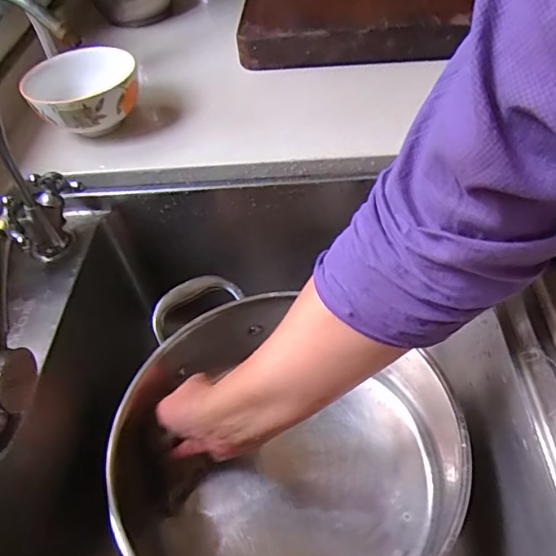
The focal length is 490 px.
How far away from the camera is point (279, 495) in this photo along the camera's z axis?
47.3cm

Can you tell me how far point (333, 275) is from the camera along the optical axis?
13.00 inches

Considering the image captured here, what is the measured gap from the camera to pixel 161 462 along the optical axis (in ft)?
1.505

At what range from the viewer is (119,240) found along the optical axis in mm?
514

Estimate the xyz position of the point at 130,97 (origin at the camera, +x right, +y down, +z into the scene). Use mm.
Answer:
(-144, -177, 481)

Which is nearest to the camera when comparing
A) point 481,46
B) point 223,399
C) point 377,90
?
point 481,46

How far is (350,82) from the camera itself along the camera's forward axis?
0.594 metres

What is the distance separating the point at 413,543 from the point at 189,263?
1.156 feet

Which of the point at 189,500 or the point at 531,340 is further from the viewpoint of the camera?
the point at 189,500

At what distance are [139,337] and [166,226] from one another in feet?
0.478

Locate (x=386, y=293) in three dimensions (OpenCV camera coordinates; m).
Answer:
(0.067, 0.009, 0.305)

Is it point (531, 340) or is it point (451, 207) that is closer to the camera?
point (451, 207)

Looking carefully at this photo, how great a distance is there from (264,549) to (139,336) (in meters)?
0.267

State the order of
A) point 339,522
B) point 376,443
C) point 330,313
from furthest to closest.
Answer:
point 376,443
point 339,522
point 330,313

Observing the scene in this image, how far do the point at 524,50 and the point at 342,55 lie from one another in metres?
0.402

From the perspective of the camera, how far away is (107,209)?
49.2cm

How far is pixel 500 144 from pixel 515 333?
7.78 inches

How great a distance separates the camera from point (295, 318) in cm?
35.2

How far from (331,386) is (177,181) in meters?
0.257

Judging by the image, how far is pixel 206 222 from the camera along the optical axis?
1.665 ft

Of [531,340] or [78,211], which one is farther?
[78,211]

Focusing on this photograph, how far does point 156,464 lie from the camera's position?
457 mm

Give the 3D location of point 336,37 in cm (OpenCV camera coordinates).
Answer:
(6.4, -26.6, 54.3)
